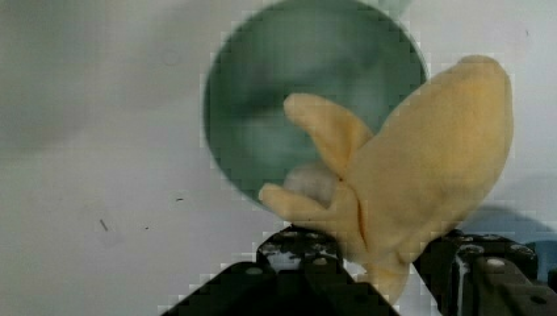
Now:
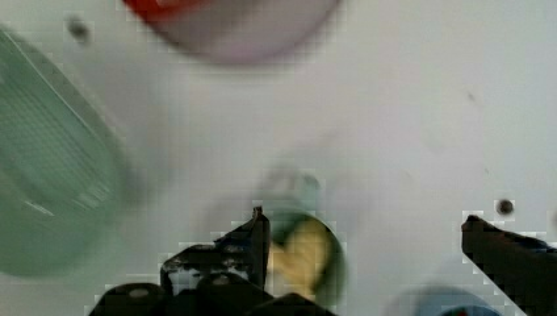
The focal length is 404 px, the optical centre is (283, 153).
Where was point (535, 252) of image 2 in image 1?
on the gripper
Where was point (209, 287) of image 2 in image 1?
on the gripper
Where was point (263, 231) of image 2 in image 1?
on the gripper
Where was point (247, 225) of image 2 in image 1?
on the gripper
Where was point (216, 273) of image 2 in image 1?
on the gripper
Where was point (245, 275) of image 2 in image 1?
on the gripper
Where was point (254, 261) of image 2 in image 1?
on the gripper
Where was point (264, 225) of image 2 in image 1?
on the gripper
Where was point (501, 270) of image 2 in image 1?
on the gripper
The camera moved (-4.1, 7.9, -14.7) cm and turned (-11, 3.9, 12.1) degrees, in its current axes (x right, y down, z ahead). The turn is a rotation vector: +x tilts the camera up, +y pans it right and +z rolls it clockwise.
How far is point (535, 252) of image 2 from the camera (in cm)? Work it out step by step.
Same point in image 1: it moves with the camera, so can't triangulate
Depth by eye ~ 12.6 cm
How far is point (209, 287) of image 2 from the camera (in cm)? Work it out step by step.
Same point in image 1: it moves with the camera, so can't triangulate
Depth by eye ~ 9.8 cm
